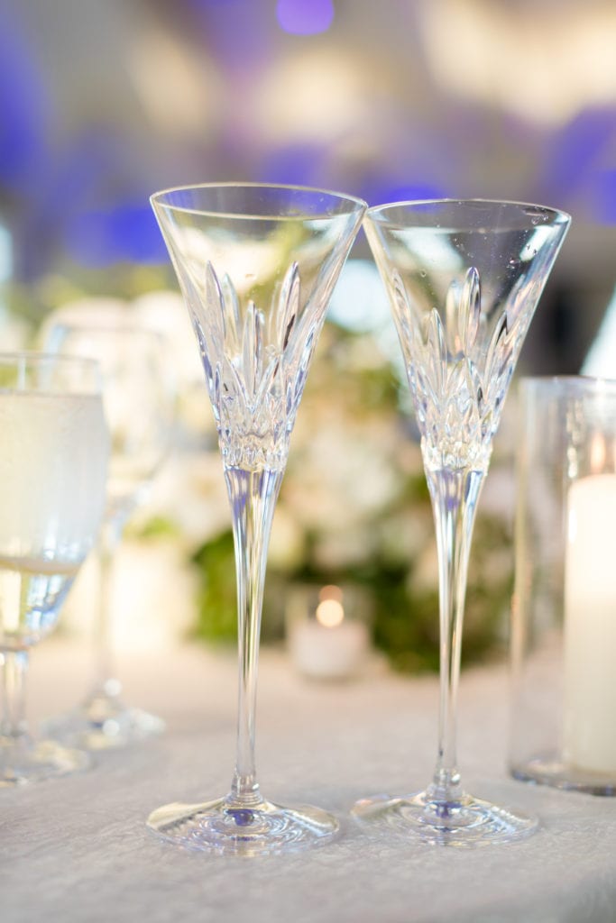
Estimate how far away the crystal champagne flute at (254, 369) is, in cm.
84.1
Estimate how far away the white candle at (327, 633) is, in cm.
120.9
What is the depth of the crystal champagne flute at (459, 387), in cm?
86.2
